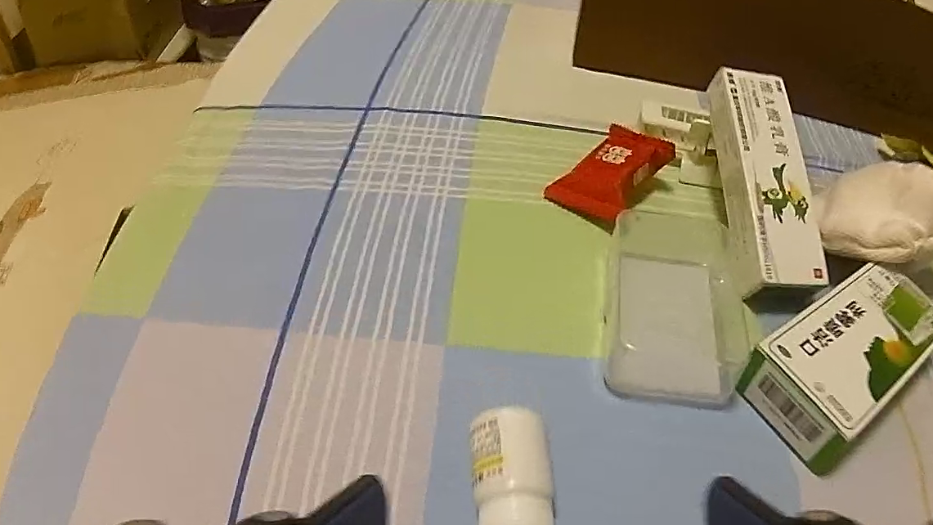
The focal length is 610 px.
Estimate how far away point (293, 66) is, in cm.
37.0
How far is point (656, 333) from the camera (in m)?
0.268
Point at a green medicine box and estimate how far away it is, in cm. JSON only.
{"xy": [844, 367], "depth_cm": 23.5}
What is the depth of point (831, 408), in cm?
22.1
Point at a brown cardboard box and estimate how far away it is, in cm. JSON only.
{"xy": [787, 40], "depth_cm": 36.2}
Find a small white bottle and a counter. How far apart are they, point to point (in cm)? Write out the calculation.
Small white bottle: pixel (511, 483), depth: about 19.1 cm
Counter: pixel (370, 277), depth: about 27.3 cm
Gap in the image plane: about 10.3 cm
Depth gap = 27.3 - 19.1 = 8.2 cm
Straight-line distance = sqrt(gap in the image plane^2 + depth gap^2) = sqrt(10.3^2 + 8.2^2) = 13.2 cm
